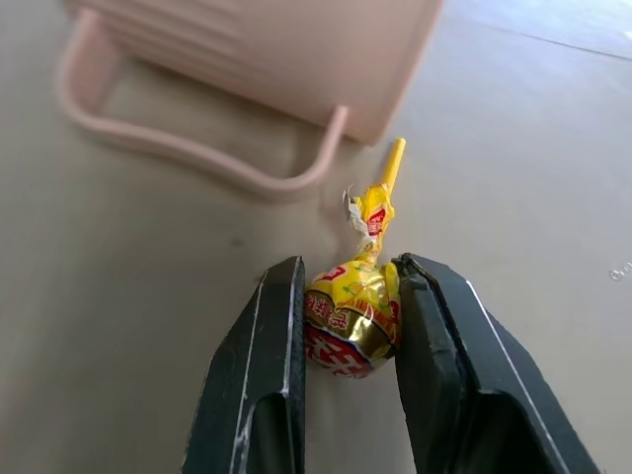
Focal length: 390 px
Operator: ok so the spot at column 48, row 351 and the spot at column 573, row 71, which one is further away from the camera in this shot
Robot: the spot at column 573, row 71
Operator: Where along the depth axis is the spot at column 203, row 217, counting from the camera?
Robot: 11.2 cm
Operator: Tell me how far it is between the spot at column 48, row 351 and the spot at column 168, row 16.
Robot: 8.6 cm
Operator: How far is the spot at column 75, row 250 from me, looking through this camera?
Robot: 10.1 cm
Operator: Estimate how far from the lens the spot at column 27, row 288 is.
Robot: 9.4 cm
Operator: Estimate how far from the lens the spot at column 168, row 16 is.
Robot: 9.6 cm
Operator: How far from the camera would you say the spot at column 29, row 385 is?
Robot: 8.3 cm
